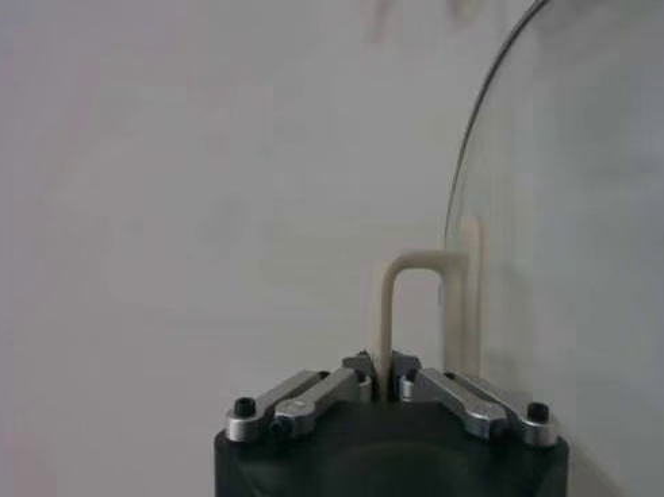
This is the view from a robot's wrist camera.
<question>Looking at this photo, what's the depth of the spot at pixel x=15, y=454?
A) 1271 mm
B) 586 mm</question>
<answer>B) 586 mm</answer>
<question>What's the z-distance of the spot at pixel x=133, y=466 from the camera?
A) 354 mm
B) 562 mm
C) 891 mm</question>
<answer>B) 562 mm</answer>
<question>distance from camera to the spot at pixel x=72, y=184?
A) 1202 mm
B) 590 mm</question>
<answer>B) 590 mm</answer>
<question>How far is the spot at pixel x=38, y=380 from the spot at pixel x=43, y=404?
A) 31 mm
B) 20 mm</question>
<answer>A) 31 mm</answer>
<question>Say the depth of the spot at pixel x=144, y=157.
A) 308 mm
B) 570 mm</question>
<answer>B) 570 mm</answer>
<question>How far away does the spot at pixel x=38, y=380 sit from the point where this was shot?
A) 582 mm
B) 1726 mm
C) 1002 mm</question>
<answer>A) 582 mm</answer>
